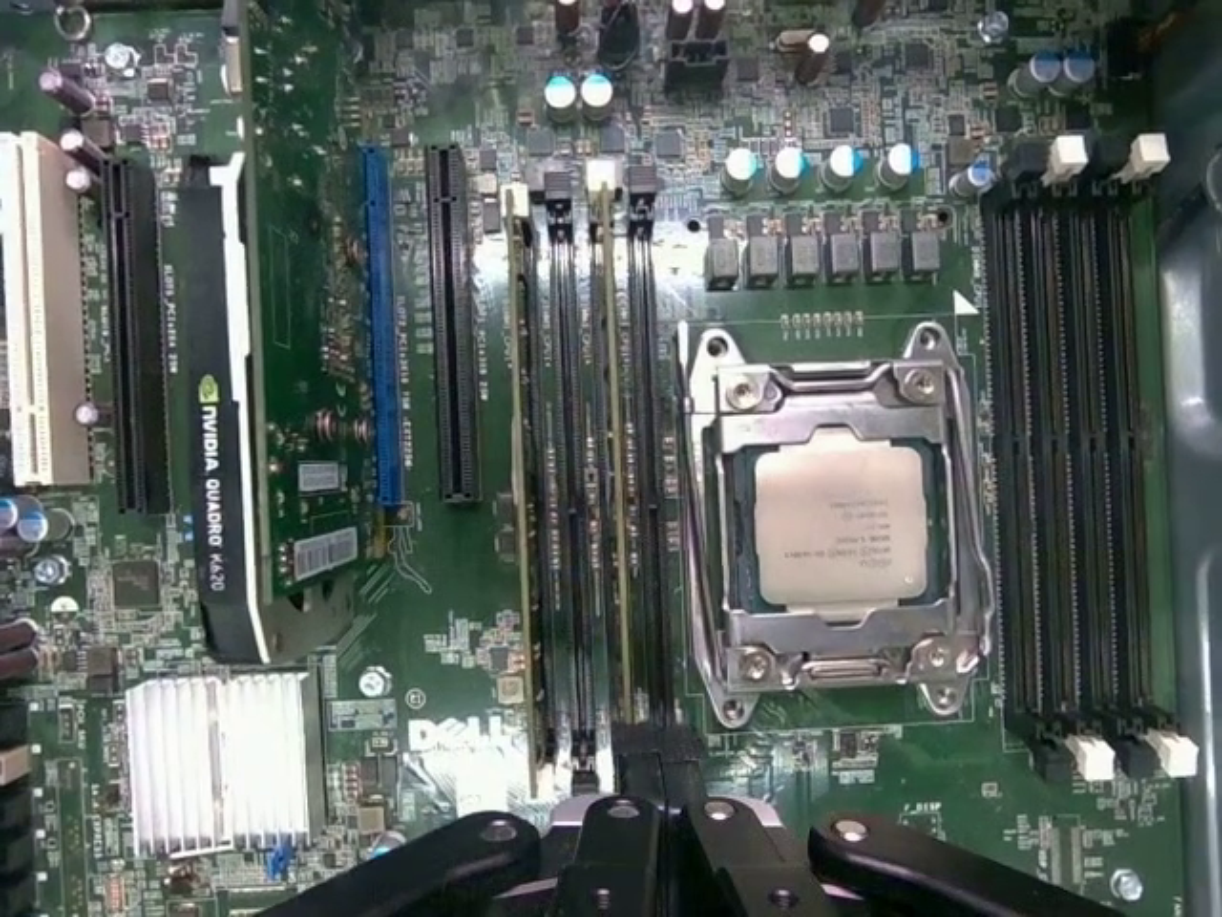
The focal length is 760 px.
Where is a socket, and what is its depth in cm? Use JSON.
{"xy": [841, 516], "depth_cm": 19.0}
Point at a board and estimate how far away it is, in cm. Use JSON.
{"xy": [476, 765], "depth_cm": 19.6}
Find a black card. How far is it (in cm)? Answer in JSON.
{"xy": [212, 381], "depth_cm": 12.7}
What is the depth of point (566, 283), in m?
0.195
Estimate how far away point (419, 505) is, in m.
0.197
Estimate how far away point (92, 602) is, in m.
0.195
